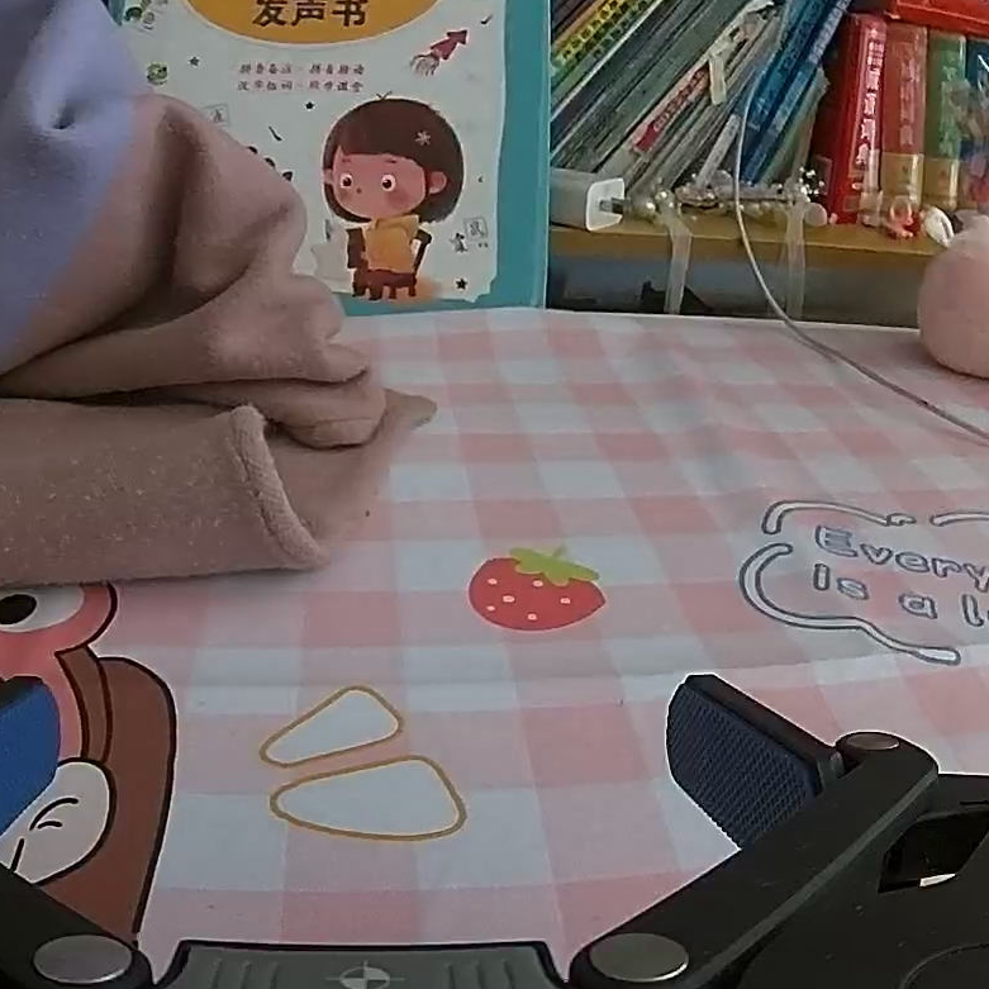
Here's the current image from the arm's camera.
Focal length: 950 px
Query: Which has the larger depth value, the lavender fleece garment at x=34, y=269 or the child?
Result: The child
Query: Estimate the child's real width, not how big it looks in the image.
Result: 6.7 cm
